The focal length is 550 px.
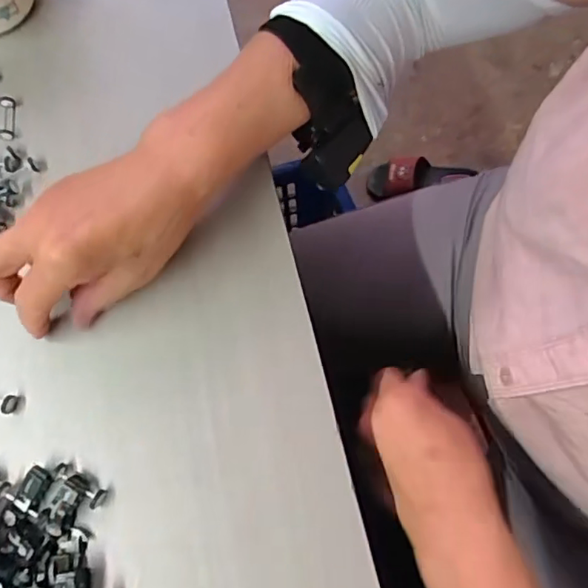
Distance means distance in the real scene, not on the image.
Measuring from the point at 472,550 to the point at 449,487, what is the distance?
0.104ft

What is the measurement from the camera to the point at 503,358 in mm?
366

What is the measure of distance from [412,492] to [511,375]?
3.83 inches

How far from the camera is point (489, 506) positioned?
316 millimetres

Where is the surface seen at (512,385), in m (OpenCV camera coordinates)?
(0.138, 0.056, 0.356)

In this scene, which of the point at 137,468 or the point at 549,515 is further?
the point at 549,515

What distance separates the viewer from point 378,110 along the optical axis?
1.147 ft

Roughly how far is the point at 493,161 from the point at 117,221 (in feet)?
3.327

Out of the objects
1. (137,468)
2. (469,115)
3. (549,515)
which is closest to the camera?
(137,468)

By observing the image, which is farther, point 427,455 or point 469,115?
point 469,115

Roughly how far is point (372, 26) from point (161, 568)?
32.8cm

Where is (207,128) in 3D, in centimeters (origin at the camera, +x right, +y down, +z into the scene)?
(-4.8, -9.3, 29.6)

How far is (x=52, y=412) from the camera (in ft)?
1.100

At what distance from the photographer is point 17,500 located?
1.034 feet

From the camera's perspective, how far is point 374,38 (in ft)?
1.032

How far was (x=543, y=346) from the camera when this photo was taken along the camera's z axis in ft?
1.078

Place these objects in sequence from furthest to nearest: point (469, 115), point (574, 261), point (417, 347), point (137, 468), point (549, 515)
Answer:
point (469, 115) > point (417, 347) > point (549, 515) > point (137, 468) > point (574, 261)

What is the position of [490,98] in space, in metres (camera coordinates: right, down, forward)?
(0.417, -0.416, 1.119)

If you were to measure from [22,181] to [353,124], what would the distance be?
225 mm

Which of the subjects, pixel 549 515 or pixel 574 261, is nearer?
pixel 574 261

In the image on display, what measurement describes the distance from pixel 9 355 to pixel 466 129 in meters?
1.078

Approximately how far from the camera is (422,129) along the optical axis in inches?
45.25

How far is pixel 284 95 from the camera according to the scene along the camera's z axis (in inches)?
11.82
